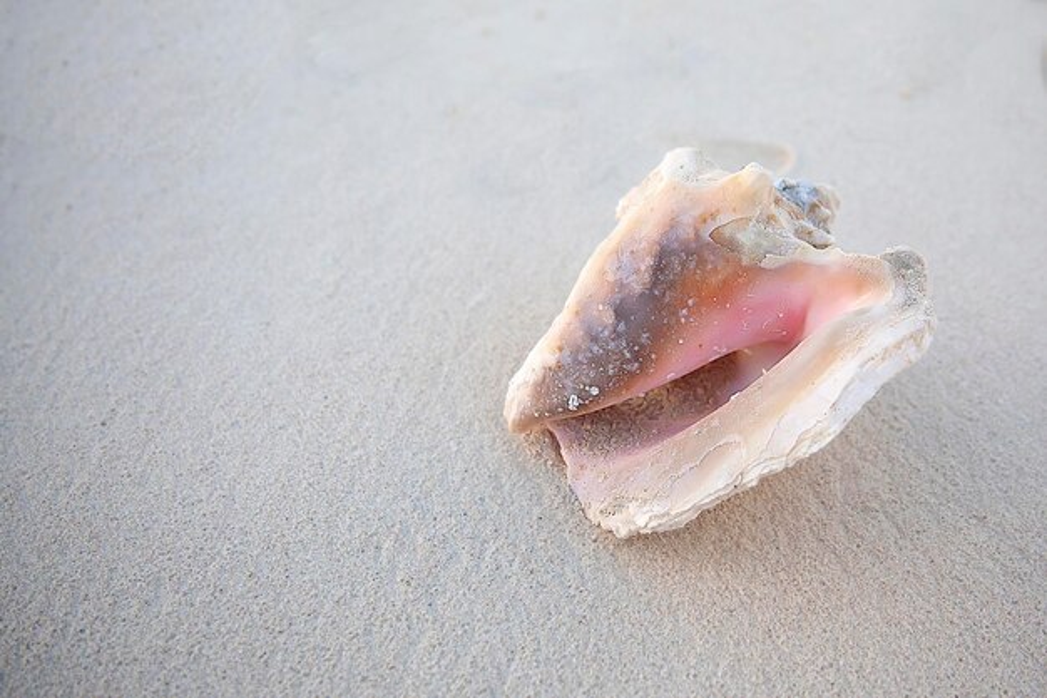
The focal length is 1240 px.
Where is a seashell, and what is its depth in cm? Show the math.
Pixel: (713, 343)
Opposite edges: (559, 451), (907, 250)
Apparent size = √((907 - 559)² + (451 - 250)²) = 402 px
Real size ≈ 16.5 cm
Depth = focal length · real size / apparent size = 1240 · 16.5 / 402 = 50.9 cm
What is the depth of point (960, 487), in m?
0.549
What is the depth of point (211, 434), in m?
0.569
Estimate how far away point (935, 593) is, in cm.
50.9
